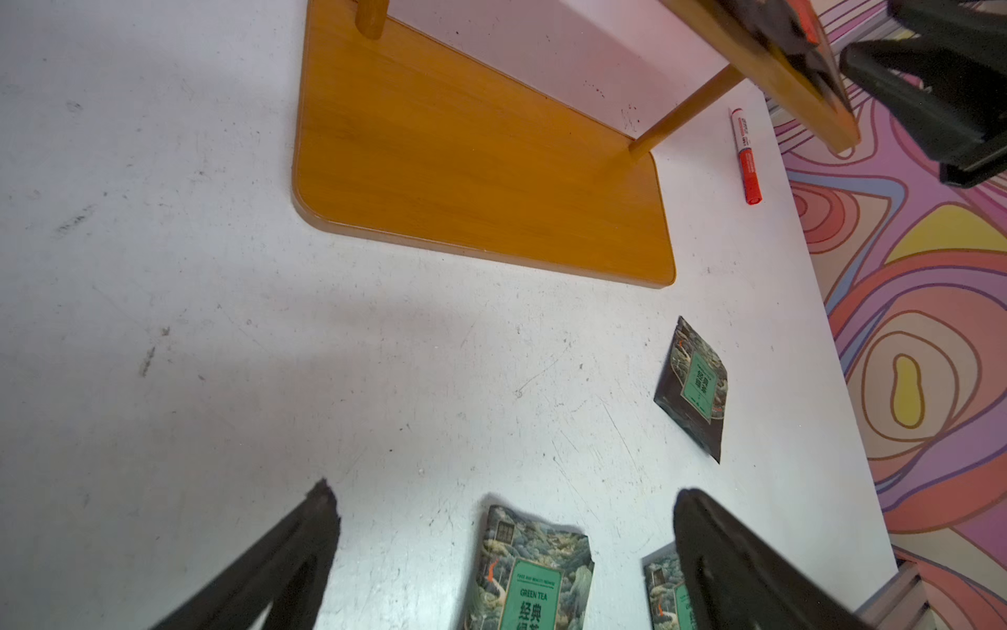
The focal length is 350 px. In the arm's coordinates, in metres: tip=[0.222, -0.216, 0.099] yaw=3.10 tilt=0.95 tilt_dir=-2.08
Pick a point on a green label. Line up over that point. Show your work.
Green label: pixel (533, 591)
Going straight down, the gripper lands at: (405, 482)
Error right in the picture ≈ 0.068 m
Error up in the picture ≈ -0.050 m
Picture right, in the arm's axes = (cos(yaw), sin(yaw)) = (cos(3.10), sin(3.10)) = (-0.999, 0.042)
Picture up, in the arm's axes = (-sin(yaw), cos(yaw)) = (-0.042, -0.999)
Move = error right × picture right + error up × picture up = 0.068 × (-0.999, 0.042) + (-0.050) × (-0.042, -0.999) = (-0.066, 0.053) m
Goal = tip + move = (0.222, -0.216) + (-0.066, 0.053) = (0.156, -0.163) m
Distance to move = √((-0.066)² + 0.053²) = 0.085 m
Lined up to begin with (within 0.02 m)? 0.085 ≥ 0.02, so no
